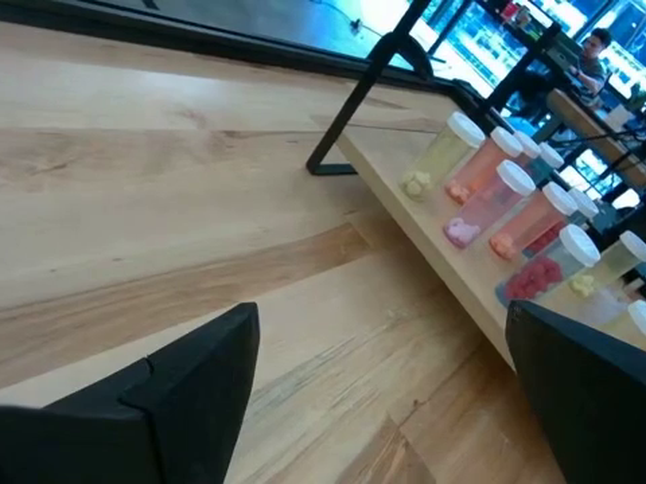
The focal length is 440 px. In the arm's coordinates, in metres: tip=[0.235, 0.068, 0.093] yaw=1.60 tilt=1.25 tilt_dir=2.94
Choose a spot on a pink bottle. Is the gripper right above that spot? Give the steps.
Pink bottle: at (510, 186)
Spot straight below the gripper: (216, 464)
Gap right in the picture ≈ 0.114 m
Gap up in the picture ≈ 0.155 m
Picture right, in the arm's axes = (cos(yaw), sin(yaw)) = (cos(1.60), sin(1.60)) = (-0.029, 1.000)
Picture up, in the arm's axes = (-sin(yaw), cos(yaw)) = (-1.000, -0.029)
Move = gap right × picture right + gap up × picture up = 0.114 × (-0.029, 1.000) + 0.155 × (-1.000, -0.029) = (-0.158, 0.110) m
Goal = tip + move = (0.235, 0.068) + (-0.158, 0.110) = (0.077, 0.178) m
Distance to move = √((-0.158)² + 0.110²) = 0.193 m
Lined up (within 0.02 m)? 0.193 ≥ 0.02, so no
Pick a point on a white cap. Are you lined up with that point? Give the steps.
White cap: at (579, 246)
Spot straight below the gripper: (216, 464)
Gap right in the picture ≈ 0.149 m
Gap up in the picture ≈ 0.117 m
Picture right, in the arm's axes = (cos(yaw), sin(yaw)) = (cos(1.60), sin(1.60)) = (-0.029, 1.000)
Picture up, in the arm's axes = (-sin(yaw), cos(yaw)) = (-1.000, -0.029)
Move = gap right × picture right + gap up × picture up = 0.149 × (-0.029, 1.000) + 0.117 × (-1.000, -0.029) = (-0.121, 0.146) m
Goal = tip + move = (0.235, 0.068) + (-0.121, 0.146) = (0.114, 0.214) m
Distance to move = √((-0.121)² + 0.146²) = 0.190 m
Lined up (within 0.02 m)? 0.190 ≥ 0.02, so no
